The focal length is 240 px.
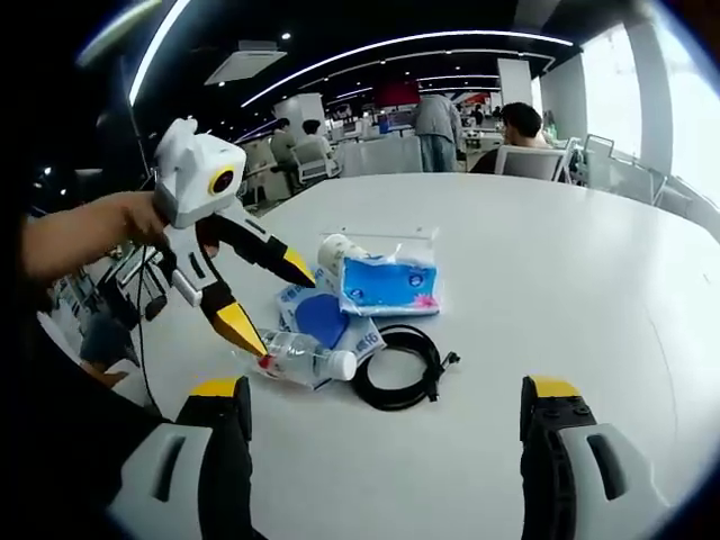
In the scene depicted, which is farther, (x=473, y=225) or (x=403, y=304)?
(x=473, y=225)

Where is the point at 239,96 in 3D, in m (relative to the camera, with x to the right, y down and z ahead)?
(-3.438, -4.399, 3.923)

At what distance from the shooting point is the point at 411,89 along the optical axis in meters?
2.787

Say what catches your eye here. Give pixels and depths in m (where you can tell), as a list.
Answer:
- blue-printed pouch (323,318): 0.353 m
- clear plastic water bottle (298,357)
- crinkled blue tissue pack (387,284): 0.346 m
- coiled black cable (396,368)

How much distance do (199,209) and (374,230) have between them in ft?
1.601

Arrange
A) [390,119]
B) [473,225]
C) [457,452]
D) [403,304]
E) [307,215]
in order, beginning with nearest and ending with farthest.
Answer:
[457,452] < [403,304] < [473,225] < [307,215] < [390,119]

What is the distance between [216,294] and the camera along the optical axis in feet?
0.496

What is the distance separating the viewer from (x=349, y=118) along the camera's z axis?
3.484 meters

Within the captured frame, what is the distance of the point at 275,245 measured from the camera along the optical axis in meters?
0.236

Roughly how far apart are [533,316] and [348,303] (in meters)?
0.284

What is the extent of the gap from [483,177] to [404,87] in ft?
9.978

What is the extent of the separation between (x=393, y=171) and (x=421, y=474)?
4.519 feet

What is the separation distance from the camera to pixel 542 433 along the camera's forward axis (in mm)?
63

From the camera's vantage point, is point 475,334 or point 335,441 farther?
point 475,334

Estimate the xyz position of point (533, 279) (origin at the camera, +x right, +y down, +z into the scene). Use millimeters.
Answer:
(286, 13, 368)

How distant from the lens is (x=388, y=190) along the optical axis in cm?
89.9

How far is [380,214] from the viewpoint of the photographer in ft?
2.297

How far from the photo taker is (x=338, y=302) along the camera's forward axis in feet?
1.239
